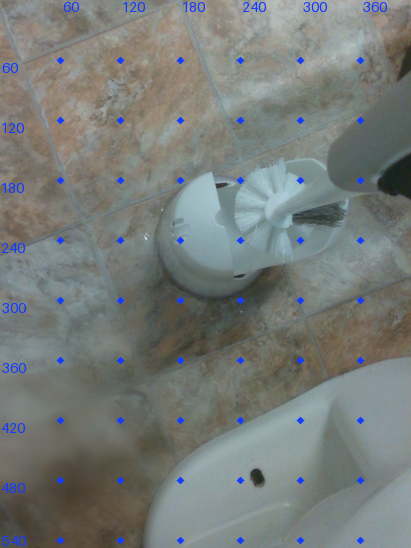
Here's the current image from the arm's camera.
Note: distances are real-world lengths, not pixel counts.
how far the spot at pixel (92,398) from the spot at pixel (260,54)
44.4 cm
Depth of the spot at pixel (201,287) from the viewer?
58.2 cm
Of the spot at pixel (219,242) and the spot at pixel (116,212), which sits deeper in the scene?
the spot at pixel (116,212)
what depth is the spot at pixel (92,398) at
60.6 cm
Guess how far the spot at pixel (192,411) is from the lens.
60.5 cm
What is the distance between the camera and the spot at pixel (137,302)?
60.7 cm
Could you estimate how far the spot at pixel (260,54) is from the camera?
60.8 cm
